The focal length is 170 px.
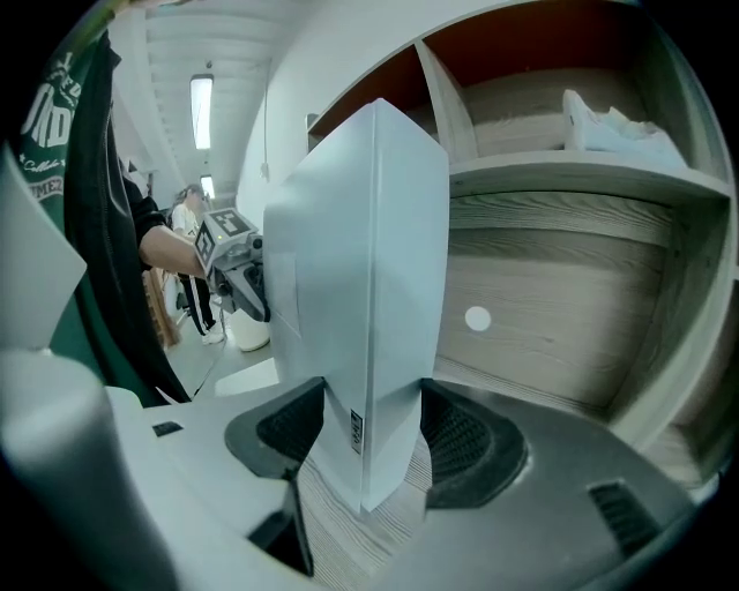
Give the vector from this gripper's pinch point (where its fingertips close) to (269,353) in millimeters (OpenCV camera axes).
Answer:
(-811, 425, 1161)

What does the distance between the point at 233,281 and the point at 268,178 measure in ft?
4.347

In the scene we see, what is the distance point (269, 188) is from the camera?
3.485 ft

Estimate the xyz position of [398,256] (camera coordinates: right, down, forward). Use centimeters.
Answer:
(1.2, -1.6, 7.3)

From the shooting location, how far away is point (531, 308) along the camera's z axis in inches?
8.89

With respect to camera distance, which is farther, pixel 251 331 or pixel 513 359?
pixel 251 331

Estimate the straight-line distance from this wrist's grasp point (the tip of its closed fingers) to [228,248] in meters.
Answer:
0.249

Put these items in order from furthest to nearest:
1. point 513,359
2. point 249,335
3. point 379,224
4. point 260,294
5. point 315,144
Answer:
point 249,335 → point 315,144 → point 513,359 → point 260,294 → point 379,224

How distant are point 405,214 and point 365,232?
0.021 metres

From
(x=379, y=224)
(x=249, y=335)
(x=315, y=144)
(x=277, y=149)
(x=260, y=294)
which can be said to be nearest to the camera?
(x=379, y=224)

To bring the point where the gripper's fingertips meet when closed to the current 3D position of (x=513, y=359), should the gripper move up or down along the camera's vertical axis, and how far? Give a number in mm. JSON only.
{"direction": "down", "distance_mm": 68}

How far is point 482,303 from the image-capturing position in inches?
11.43

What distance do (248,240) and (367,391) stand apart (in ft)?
0.904

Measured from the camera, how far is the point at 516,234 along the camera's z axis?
0.713 feet

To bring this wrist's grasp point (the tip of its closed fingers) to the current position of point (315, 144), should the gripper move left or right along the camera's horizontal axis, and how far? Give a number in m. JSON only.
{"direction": "left", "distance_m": 0.123}

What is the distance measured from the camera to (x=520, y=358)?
25.2 cm

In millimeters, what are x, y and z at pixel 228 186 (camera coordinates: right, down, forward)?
(-2927, -2235, 2658)

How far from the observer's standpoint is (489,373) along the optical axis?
303 mm

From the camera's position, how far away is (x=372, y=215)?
0.063 m

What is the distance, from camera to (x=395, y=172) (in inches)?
2.54

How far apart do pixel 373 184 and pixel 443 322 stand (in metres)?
0.354

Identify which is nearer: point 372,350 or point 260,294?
point 372,350

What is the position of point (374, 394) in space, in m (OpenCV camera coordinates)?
(0.002, 0.046, 0.075)

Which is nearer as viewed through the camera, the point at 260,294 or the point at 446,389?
the point at 446,389

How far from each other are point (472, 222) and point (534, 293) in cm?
15.4

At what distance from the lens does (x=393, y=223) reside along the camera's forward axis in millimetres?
68

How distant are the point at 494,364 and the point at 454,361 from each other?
0.294ft
